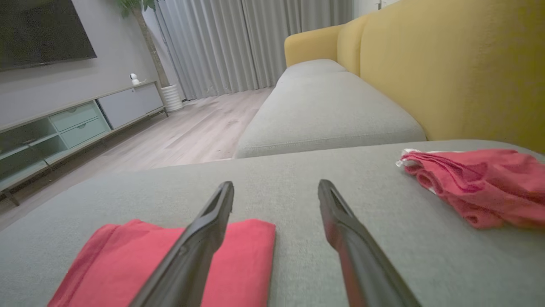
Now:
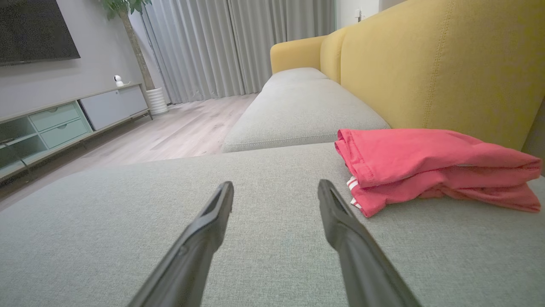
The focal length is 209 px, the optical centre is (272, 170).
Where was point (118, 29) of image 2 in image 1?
[132, 27]
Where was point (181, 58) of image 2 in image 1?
[195, 54]
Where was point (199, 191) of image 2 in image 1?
hidden
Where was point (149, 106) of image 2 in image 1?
[165, 103]
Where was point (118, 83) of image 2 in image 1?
[134, 81]
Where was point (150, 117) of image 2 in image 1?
[165, 115]
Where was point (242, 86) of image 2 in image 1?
[255, 80]
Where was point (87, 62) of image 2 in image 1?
[103, 62]
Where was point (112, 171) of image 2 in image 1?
[123, 179]
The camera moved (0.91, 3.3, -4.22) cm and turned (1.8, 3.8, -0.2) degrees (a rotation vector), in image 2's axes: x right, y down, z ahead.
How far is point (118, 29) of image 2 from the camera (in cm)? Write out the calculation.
Same point in image 1: (132, 27)
Lens distortion: too large to triangulate
Estimated depth ~ 272.7 cm
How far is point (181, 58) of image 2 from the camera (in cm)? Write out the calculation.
Same point in image 1: (195, 54)
Lens distortion: small
With the camera's turn undone = (195, 54) rotated by (-1.8, -3.8, 0.2) degrees = (181, 59)
Disparity in y = 59 - 58 = 1 px, too small to triangulate
Estimated depth ~ 359.0 cm
